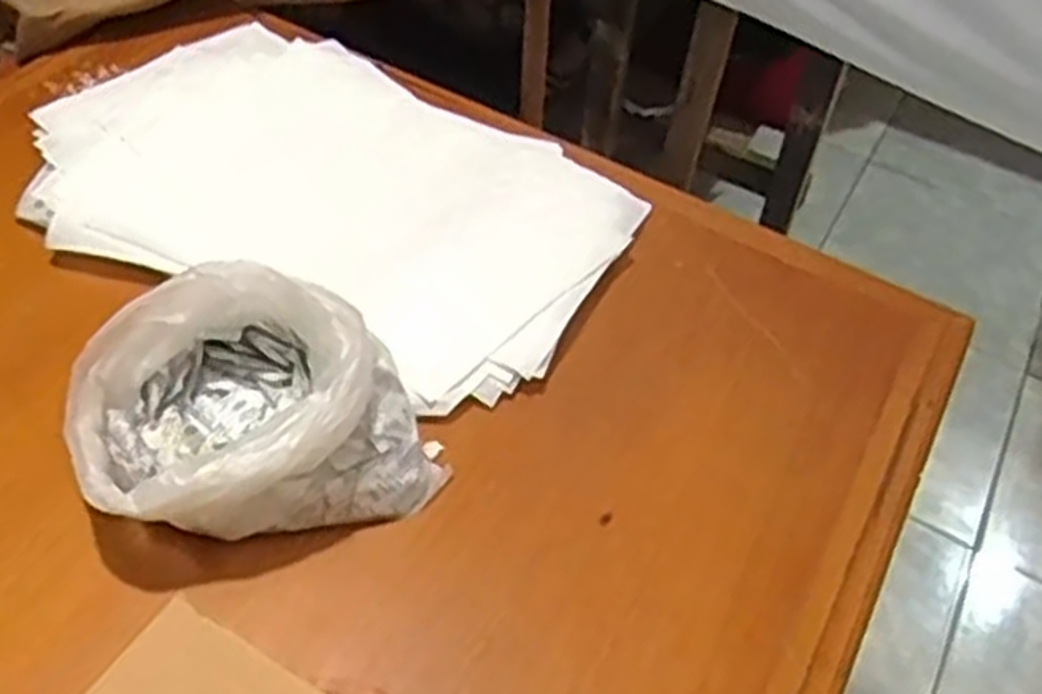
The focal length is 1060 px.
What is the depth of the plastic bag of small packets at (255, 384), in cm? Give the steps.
Opposite edges: (73, 468), (450, 470)
Actual size ~ 21.9 cm
Size in pixels = sqrt((450 - 73)**2 + (470 - 468)**2) = 377 px
Depth = focal length * actual size / size in pixels = 1060 * 21.9 / 377 = 61.6 cm
